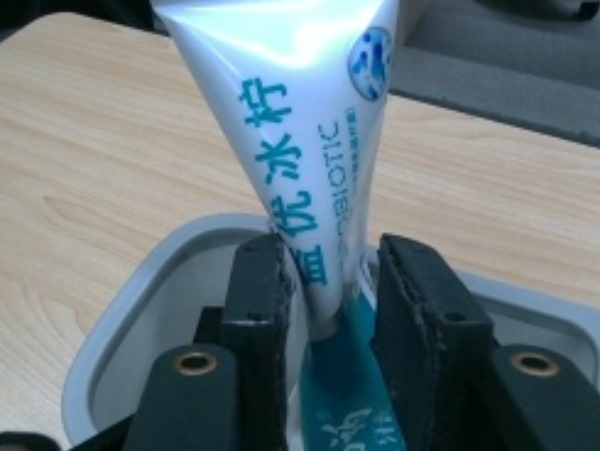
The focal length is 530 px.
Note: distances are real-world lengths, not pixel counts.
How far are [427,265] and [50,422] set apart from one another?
0.659ft

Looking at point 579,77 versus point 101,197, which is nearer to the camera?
point 101,197

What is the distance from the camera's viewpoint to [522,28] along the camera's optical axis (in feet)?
5.067

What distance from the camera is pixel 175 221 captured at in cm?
29.8

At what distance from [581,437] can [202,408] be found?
0.134 feet

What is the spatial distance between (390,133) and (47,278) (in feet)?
0.729

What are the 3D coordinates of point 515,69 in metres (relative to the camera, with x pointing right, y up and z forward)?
(0.561, 0.404, 1.413)

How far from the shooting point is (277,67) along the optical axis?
0.074 m

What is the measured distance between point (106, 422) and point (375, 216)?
0.680ft

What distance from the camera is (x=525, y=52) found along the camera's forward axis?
146.3 centimetres

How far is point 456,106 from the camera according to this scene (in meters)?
1.318

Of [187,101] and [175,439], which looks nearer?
[175,439]

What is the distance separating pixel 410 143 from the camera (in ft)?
1.123

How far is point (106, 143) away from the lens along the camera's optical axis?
34.3 centimetres

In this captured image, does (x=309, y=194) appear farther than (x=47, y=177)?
No

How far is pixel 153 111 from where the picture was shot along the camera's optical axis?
36.5cm

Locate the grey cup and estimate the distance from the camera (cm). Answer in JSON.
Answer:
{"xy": [135, 307], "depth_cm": 13.2}

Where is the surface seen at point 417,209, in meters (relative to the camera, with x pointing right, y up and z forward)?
(0.066, 0.009, 0.304)

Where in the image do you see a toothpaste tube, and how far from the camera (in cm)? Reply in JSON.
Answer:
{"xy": [295, 109], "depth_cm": 7.7}
